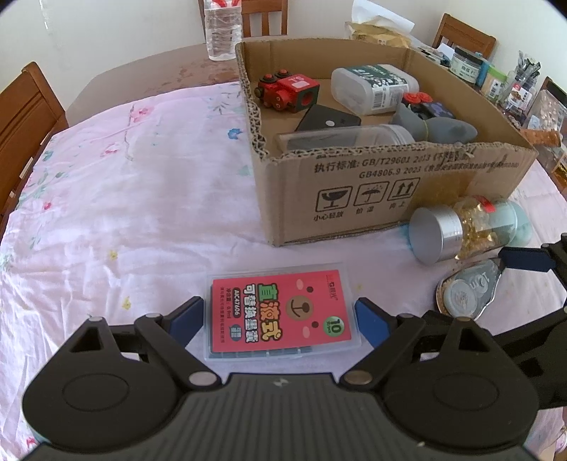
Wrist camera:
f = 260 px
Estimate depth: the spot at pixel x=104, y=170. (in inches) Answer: 8.7
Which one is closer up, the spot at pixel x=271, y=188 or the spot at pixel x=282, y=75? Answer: spot at pixel x=271, y=188
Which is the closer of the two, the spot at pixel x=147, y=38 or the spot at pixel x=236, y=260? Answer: spot at pixel x=236, y=260
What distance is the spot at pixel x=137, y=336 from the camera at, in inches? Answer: 3.2
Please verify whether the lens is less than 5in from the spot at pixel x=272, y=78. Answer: no
